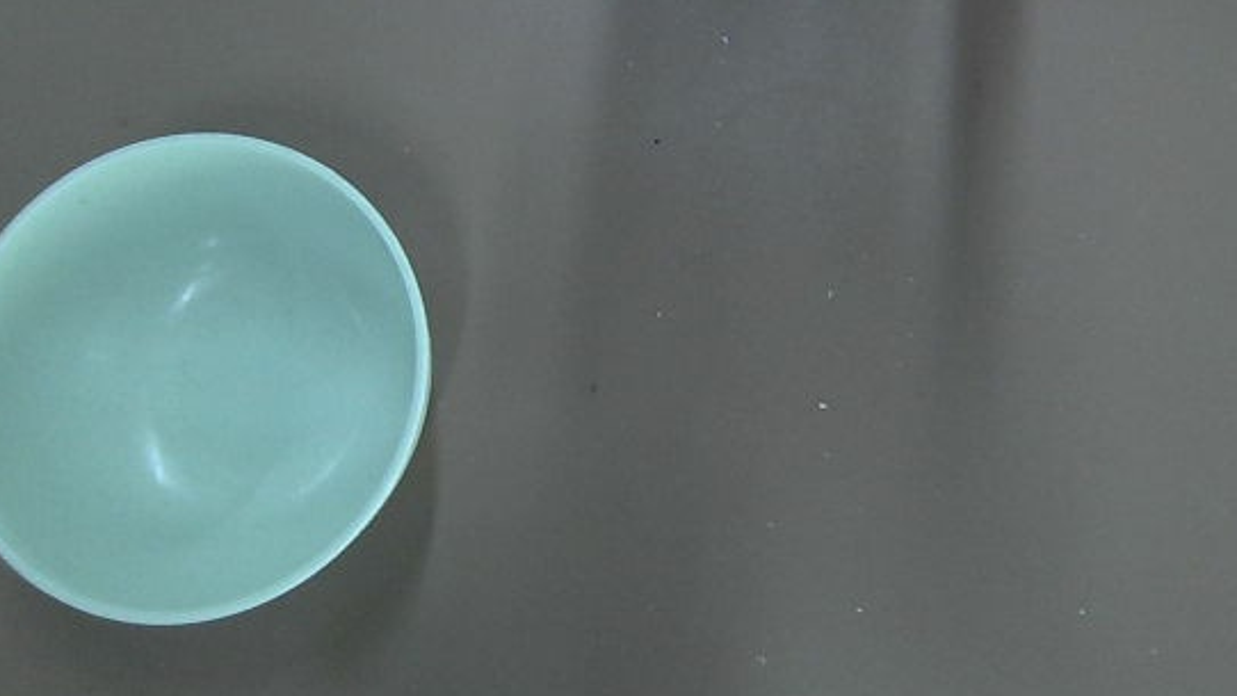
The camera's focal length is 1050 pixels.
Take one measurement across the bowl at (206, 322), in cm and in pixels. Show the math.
Real size: about 13.6 cm
Edge pixels: (205, 135), (205, 619)
Size in pixels = 619 - 135 = 484 px
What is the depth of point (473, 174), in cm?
36.2
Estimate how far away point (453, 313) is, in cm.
35.3
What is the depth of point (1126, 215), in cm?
35.9
